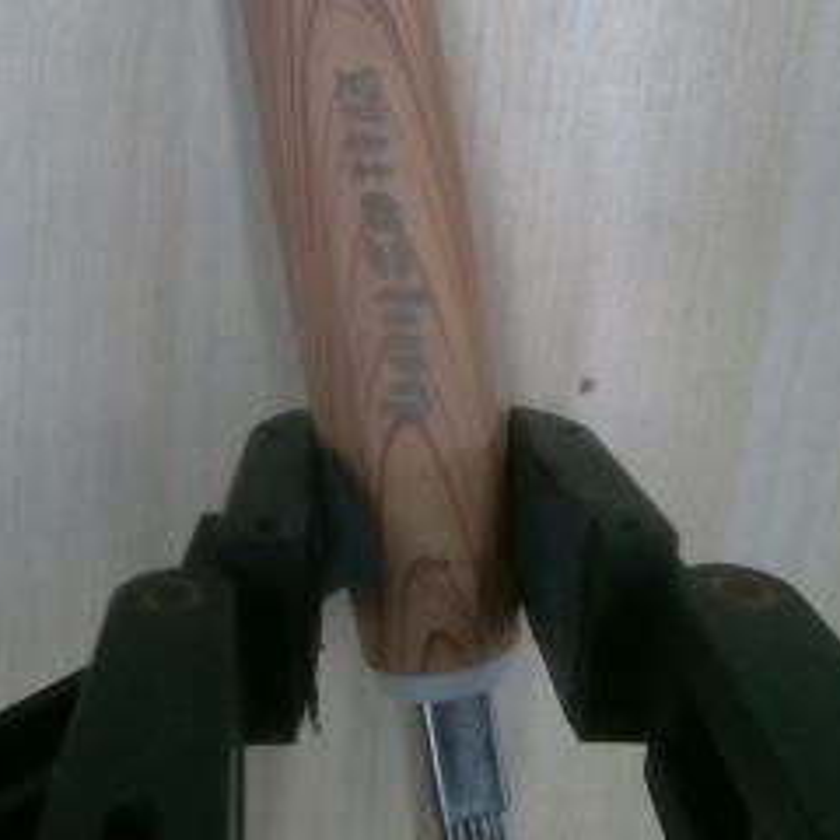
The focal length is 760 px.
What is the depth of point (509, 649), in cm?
9.2
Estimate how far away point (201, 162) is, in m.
0.106
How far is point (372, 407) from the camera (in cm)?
8.6
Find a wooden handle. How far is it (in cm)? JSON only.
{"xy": [348, 61], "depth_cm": 7.9}
